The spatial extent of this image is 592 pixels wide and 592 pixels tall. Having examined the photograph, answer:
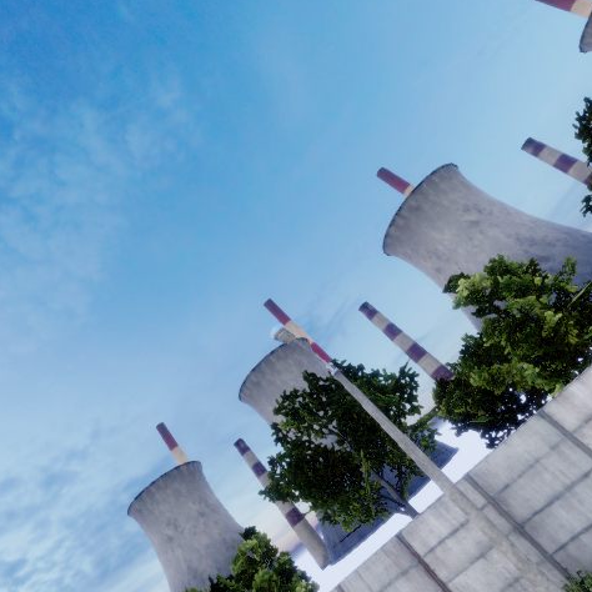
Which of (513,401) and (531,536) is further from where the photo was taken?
(513,401)

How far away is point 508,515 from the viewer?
1189 cm

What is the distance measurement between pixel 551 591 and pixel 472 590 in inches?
98.2

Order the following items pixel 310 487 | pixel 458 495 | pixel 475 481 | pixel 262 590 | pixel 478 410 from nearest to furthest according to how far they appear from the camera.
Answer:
pixel 458 495 → pixel 475 481 → pixel 310 487 → pixel 478 410 → pixel 262 590

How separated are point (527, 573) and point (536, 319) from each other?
8.74m

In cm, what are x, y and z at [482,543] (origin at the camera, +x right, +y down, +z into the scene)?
(553, 747, 1193)

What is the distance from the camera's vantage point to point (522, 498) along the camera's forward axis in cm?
1191

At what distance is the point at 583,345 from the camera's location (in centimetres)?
1357

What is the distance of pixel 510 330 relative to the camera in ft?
47.9

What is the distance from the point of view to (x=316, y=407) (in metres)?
18.8

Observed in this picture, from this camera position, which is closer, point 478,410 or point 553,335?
point 553,335

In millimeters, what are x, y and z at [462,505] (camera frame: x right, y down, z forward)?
(4579, 5872, 11133)

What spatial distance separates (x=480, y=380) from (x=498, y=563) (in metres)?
6.34

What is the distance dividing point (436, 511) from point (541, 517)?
9.07 ft

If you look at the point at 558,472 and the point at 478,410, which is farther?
the point at 478,410

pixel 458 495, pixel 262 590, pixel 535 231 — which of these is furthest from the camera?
pixel 535 231

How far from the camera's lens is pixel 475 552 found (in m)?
11.9

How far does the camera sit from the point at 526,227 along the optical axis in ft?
279

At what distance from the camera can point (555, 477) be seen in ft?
38.6

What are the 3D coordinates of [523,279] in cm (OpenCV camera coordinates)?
(748, -45, 1426)

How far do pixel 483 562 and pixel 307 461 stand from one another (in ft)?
20.5

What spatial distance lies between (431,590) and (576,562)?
13.2ft

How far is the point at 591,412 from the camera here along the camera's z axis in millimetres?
11881
